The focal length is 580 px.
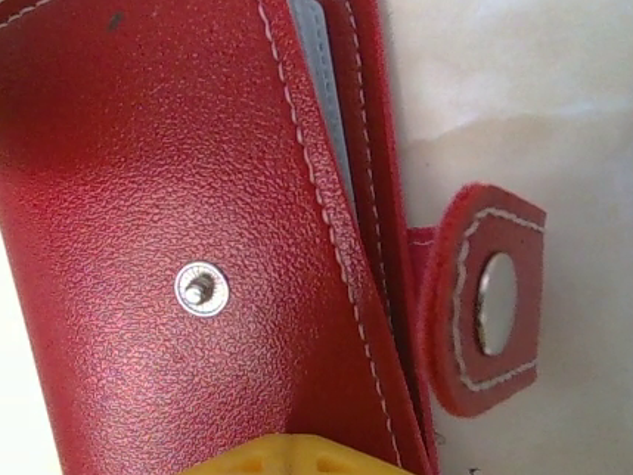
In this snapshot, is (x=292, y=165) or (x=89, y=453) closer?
(x=292, y=165)

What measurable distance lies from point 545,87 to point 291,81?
36mm

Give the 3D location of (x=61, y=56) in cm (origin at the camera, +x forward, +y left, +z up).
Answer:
(9.0, 4.0, 2.9)

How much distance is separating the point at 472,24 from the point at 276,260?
4.5 centimetres

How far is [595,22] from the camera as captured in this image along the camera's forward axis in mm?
81

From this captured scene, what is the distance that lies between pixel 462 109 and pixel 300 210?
0.030m

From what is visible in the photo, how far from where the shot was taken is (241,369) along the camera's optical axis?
88 millimetres

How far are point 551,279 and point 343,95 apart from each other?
0.137 feet

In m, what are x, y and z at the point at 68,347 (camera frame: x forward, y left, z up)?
(0.099, 0.043, -0.019)

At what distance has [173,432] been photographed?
94 mm

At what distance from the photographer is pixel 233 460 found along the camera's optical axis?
8.0 centimetres

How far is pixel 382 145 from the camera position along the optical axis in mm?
90

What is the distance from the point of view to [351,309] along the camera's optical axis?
0.268 feet

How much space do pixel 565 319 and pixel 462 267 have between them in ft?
0.095

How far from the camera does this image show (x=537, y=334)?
0.280ft

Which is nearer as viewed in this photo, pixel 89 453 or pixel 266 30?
pixel 266 30

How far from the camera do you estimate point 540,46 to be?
0.083 meters

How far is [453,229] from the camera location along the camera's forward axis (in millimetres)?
66

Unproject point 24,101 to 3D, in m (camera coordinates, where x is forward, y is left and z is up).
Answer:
(0.093, 0.048, 0.023)

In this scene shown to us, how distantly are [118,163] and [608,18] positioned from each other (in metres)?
0.073
